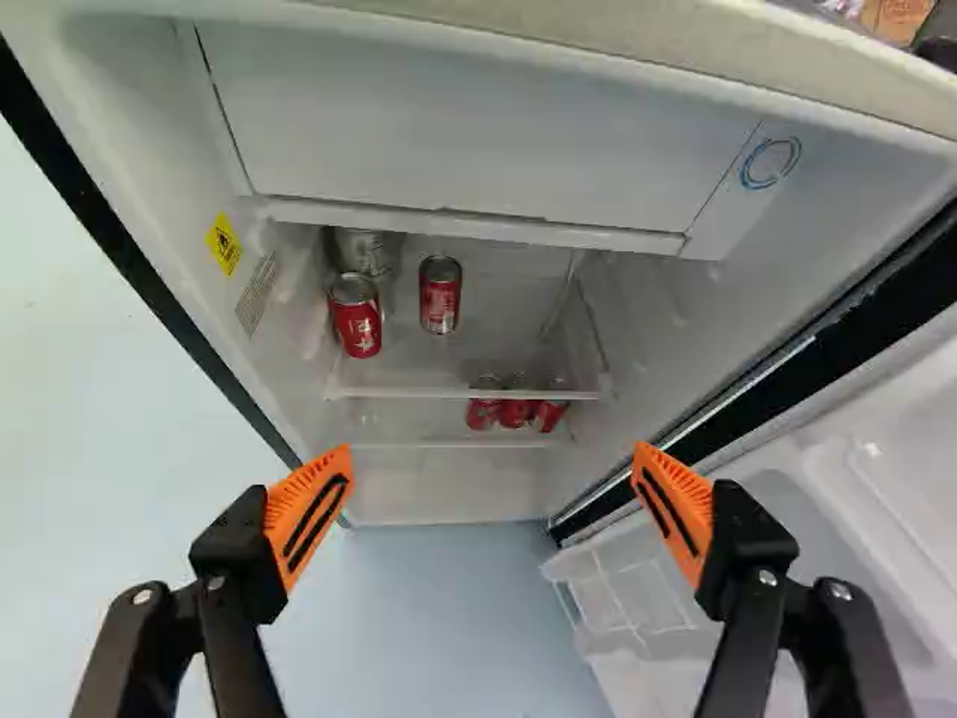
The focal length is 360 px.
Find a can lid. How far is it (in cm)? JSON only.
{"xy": [350, 287], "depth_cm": 42.3}
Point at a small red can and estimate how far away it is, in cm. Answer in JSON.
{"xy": [483, 410], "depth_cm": 57.9}
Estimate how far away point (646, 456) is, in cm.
16.6
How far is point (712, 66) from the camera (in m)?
0.132
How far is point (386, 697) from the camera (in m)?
0.577
